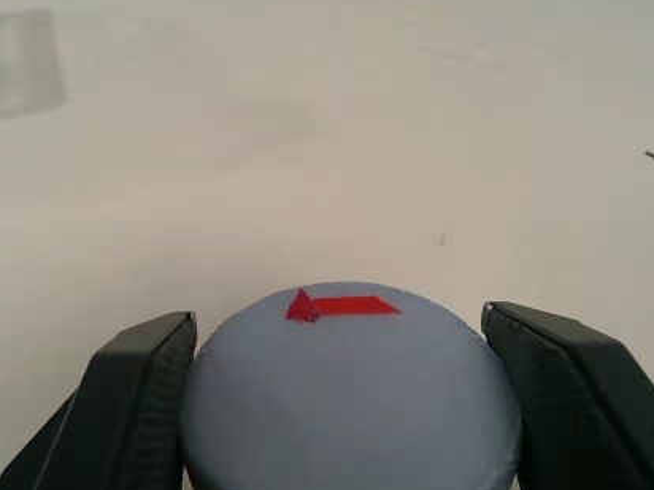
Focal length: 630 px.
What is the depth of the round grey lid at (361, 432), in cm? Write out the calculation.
Physical size: about 4.4 cm
Edge pixels: (181, 432), (519, 432)
Apparent size = 519 - 181 = 338 px
Depth = focal length * physical size / apparent size = 630 * 4.4 / 338 = 8.2 cm
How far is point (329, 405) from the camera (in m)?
0.082
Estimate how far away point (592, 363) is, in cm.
7.1
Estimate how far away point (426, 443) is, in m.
0.077
